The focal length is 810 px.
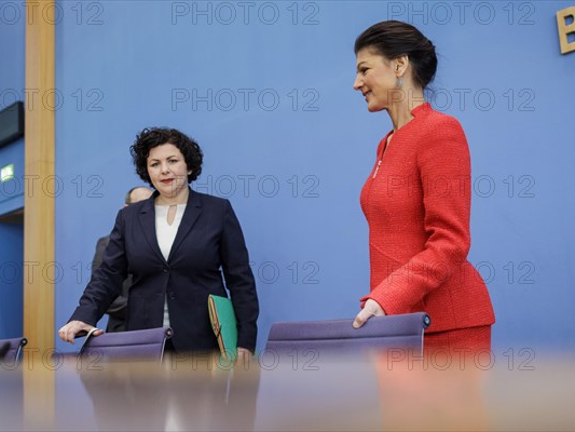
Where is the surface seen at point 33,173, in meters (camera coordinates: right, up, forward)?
(-1.85, 0.31, 5.86)

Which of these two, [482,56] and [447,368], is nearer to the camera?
[447,368]

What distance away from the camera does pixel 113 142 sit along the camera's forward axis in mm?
5252

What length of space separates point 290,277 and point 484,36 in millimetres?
1486

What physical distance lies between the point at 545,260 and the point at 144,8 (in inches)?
127

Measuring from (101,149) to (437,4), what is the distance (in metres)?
2.67

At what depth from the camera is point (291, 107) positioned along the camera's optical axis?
4079 millimetres

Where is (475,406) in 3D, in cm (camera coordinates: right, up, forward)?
(10, -10, 42)

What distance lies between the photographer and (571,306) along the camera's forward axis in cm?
291

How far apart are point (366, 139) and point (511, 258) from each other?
0.95m

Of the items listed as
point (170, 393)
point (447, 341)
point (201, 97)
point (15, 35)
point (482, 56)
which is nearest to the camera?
point (170, 393)

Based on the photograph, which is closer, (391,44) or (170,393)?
(170,393)

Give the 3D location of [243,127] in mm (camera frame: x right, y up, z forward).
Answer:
(-237, 471, 4318)

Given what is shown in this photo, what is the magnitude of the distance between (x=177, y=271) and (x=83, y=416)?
2.22 meters

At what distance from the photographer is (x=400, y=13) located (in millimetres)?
3655

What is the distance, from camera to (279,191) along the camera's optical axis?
13.4 feet

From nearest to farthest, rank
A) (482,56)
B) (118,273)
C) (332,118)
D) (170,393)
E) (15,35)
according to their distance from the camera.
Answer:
(170,393), (118,273), (482,56), (332,118), (15,35)

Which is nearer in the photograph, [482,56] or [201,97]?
[482,56]

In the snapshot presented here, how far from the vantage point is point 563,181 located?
2982mm

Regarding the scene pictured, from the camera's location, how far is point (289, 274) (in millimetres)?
4020

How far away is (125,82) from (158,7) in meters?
0.54

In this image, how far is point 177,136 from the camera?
2948mm

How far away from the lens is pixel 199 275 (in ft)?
8.82
